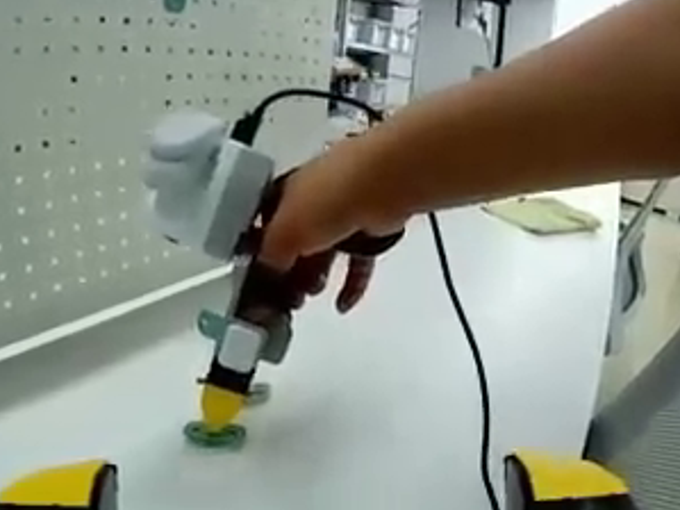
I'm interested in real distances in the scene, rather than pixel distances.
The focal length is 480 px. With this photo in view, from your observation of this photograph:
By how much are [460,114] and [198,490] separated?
262 mm

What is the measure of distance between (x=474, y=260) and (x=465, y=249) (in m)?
0.048

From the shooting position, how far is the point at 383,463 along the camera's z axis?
0.309m

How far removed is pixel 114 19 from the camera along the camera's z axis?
34.1cm

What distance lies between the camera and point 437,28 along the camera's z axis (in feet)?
16.170

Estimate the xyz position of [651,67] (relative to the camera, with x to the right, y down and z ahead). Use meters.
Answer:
(0.139, -0.080, 0.168)

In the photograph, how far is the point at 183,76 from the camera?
0.424 meters

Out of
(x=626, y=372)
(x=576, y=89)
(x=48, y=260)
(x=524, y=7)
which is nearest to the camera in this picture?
(x=576, y=89)

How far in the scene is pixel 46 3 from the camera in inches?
11.18

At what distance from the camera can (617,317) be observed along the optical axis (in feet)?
3.243

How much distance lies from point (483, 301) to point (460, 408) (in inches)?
8.67

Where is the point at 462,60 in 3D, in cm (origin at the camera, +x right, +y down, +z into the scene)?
(138.2, -212.2, 487.7)

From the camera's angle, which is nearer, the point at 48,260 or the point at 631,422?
the point at 631,422

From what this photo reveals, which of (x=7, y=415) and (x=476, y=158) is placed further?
(x=7, y=415)

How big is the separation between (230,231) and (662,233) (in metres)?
4.879

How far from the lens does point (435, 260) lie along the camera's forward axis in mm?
677

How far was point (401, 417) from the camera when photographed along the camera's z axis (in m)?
0.358

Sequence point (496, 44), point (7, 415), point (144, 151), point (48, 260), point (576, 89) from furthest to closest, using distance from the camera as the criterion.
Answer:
point (496, 44) → point (144, 151) → point (48, 260) → point (7, 415) → point (576, 89)

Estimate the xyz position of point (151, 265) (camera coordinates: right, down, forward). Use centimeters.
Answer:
(-19.2, 1.1, 46.4)

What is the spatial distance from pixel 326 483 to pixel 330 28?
543 millimetres

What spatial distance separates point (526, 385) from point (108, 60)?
47.1cm

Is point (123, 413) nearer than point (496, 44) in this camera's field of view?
Yes

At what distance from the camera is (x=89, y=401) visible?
320mm
